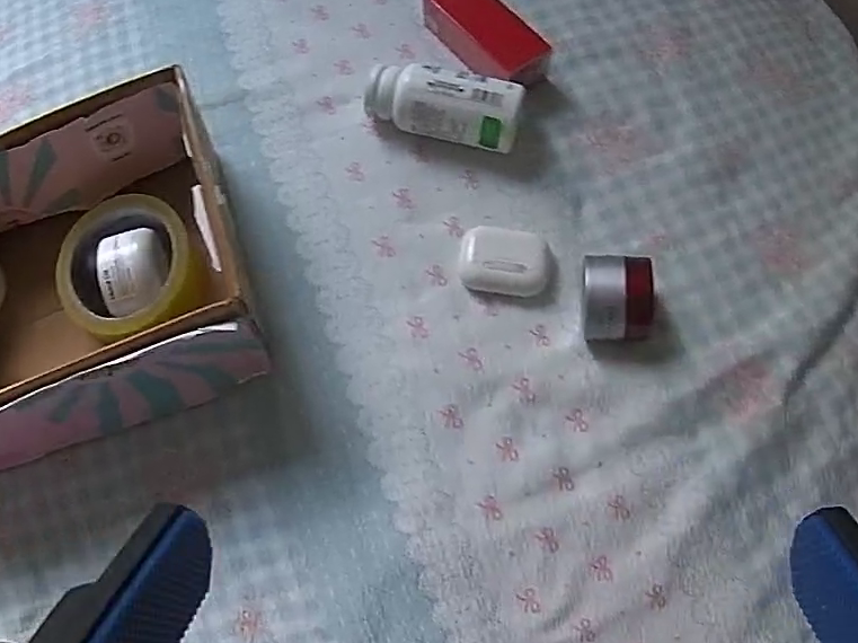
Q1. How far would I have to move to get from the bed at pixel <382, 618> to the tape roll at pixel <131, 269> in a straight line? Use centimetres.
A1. approx. 25.1 centimetres

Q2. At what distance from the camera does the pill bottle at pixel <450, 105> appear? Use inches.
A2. approx. 17.1 inches

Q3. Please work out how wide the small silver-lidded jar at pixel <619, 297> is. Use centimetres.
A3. approx. 4.5 centimetres

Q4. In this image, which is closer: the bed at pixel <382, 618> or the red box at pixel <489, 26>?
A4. the bed

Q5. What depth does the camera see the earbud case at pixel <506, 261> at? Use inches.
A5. approx. 17.1 inches

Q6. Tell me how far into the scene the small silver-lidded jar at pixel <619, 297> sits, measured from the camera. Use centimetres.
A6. approx. 39.8 centimetres

